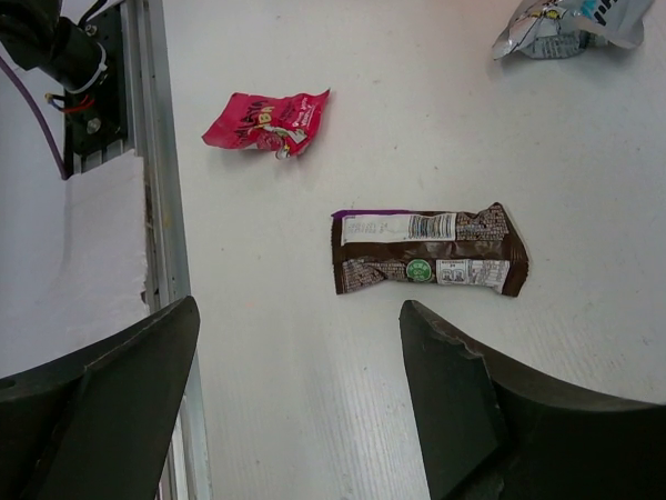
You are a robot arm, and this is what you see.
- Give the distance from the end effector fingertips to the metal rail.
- The metal rail lies roughly 36.1 centimeters from the fingertips.
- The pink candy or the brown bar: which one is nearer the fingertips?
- In the comparison of the pink candy and the brown bar, the gripper's nearest is the brown bar.
